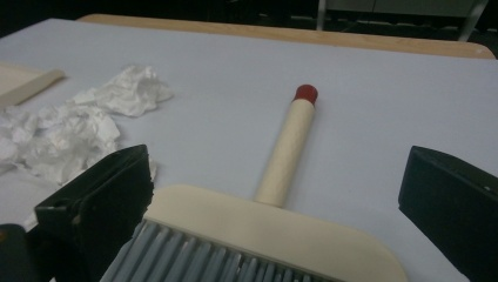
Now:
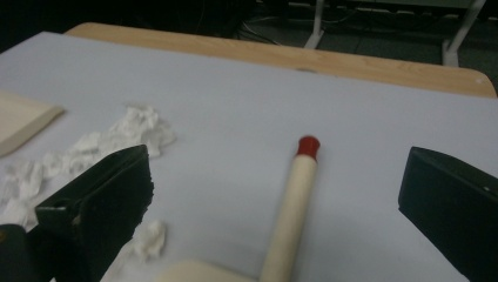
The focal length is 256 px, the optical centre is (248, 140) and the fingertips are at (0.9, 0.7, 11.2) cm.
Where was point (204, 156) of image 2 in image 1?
[201, 109]
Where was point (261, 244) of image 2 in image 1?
[255, 177]
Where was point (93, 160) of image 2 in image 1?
[88, 110]
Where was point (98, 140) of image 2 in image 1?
[95, 93]
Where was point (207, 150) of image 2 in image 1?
[203, 104]
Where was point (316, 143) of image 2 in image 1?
[314, 91]
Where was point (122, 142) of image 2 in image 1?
[120, 93]
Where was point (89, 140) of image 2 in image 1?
[87, 94]
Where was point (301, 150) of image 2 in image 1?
[299, 96]
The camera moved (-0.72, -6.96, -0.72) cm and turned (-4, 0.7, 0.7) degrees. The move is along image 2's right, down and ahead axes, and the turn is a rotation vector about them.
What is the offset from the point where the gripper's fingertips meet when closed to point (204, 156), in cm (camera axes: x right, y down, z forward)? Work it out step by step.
Match in image 1: (201, 109)
Lens distortion: small
Corrected for the turn = (201, 109) rotated by (4, -0.7, -0.7) degrees = (197, 91)
Parallax in y = 91 − 156 = -65 px
Pixels from centre = 91 − 140 = -49 px
Depth = (focal length × move down − pixels from centre × move ahead) / parallax = (256 × (-6.96) − (-49) × (-0.72)) / (-65) = (-1781.76 − 35.28) / (-65) = -1817.04 / (-65) = 28.0 cm
Right of the camera = (x − centre x) × depth / focal length = (204 − 248) × 28.0 / 256 = -4.8 cm
Down from the camera = (y − centre y) × depth / focal length = (156 − 140) × 28.0 / 256 = 1.8 cm
From the fingertips = (right, down, depth) − fingertips = (-4.8, 1.8, 28.0) − (0.9, 0.7, 11.2) = (-5.7, 1.1, 16.8) cm
Between the fingers? no
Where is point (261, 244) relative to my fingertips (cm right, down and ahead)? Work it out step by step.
Match in image 1: (255, 177)
Lens distortion: small
Corrected for the turn = (255, 177) rotated by (4, -0.7, -0.7) degrees = (252, 159)
Parallax in y = 159 − 244 = -85 px
Pixels from centre = 159 − 140 = 19 px
Depth = (focal length × move down − pixels from centre × move ahead) / parallax = (256 × (-6.96) − 19 × (-0.72)) / (-85) = (-1781.76 − (-13.68)) / (-85) = -1768.08 / (-85) = 20.8 cm
Right of the camera = (x − centre x) × depth / focal length = (261 − 248) × 20.8 / 256 = 1.1 cm
Down from the camera = (y − centre y) × depth / focal length = (244 − 140) × 20.8 / 256 = 8.5 cm
From the fingertips = (right, down, depth) − fingertips = (1.1, 8.5, 20.8) − (0.9, 0.7, 11.2) = (0.2, 7.8, 9.6) cm
Between the fingers? no
